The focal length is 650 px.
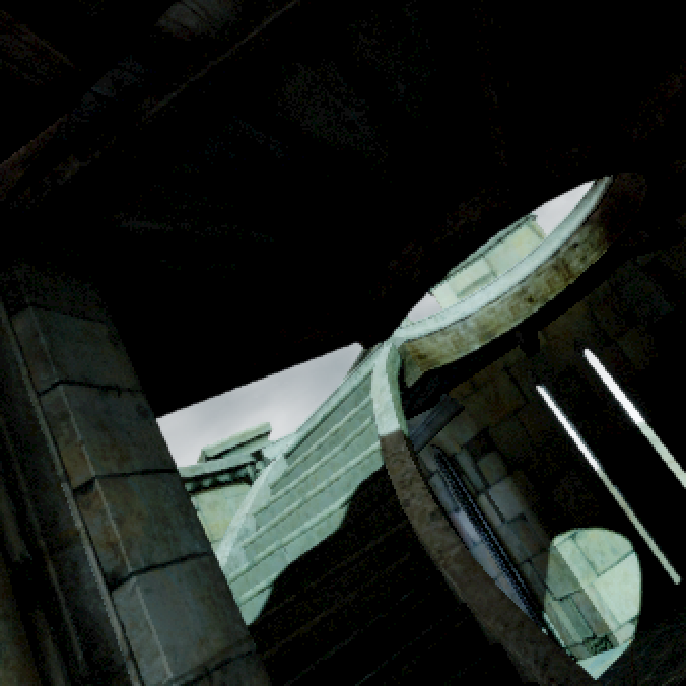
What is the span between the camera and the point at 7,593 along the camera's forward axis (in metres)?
2.12

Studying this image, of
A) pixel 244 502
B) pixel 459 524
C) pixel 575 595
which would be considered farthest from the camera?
pixel 459 524

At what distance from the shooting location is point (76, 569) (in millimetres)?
2271

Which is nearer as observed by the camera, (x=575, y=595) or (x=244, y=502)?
(x=244, y=502)

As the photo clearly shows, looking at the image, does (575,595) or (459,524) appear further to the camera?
(459,524)

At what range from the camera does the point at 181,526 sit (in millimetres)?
2599

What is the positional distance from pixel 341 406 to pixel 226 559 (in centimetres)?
201

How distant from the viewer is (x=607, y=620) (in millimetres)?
9250

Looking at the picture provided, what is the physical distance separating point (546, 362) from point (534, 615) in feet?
12.7

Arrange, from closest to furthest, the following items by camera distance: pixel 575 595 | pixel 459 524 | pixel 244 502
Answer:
pixel 244 502 → pixel 575 595 → pixel 459 524

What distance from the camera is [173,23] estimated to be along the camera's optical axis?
7.49 ft

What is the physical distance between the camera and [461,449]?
1075cm

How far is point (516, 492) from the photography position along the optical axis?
9959mm

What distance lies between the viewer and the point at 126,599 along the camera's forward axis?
2238 millimetres

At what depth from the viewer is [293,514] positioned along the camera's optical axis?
286 inches

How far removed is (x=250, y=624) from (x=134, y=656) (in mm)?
4112

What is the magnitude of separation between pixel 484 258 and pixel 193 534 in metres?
9.05

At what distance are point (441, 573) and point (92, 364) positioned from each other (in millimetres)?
3616

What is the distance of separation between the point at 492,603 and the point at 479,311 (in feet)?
12.3

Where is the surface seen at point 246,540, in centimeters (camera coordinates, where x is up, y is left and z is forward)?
(-202, 94, 749)

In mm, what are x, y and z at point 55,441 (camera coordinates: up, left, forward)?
(-306, 948, 2423)

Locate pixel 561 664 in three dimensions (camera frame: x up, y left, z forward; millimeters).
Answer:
(-2090, -1487, 4524)
